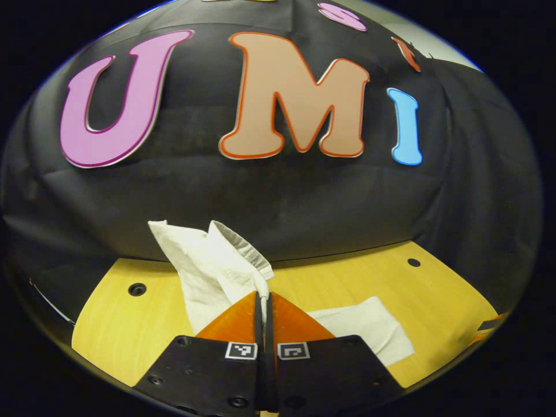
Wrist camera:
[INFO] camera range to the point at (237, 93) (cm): 23.8
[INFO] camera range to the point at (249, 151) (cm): 29.8
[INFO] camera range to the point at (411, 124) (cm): 37.7
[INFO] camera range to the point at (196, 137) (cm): 25.9
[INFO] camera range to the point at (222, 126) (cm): 26.2
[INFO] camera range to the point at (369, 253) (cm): 55.5
